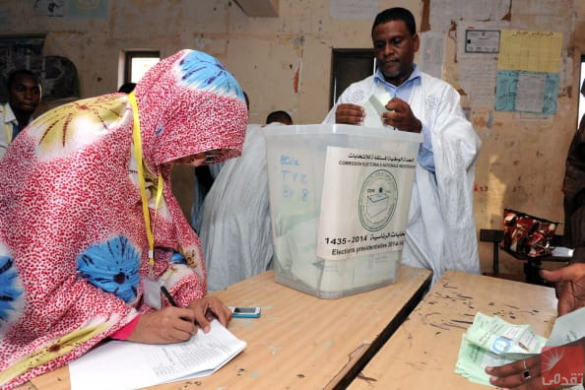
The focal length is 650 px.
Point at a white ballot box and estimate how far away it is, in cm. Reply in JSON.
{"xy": [338, 205], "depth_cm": 166.8}
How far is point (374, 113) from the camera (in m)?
2.08
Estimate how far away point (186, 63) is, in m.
1.68
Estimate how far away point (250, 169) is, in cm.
305.7
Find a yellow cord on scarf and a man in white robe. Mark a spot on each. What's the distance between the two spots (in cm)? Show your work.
Yellow cord on scarf: pixel (142, 182), depth ≈ 162.7 cm
Man in white robe: pixel (436, 151), depth ≈ 223.5 cm
Offset across the image ≈ 88.6 cm
Depth offset = 223.5 - 162.7 = 60.8 cm
Distance = sqrt(offset across the image^2 + depth offset^2) = sqrt(88.6^2 + 60.8^2) = 107.5 cm
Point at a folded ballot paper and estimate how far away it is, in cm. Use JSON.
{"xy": [376, 110], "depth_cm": 207.3}
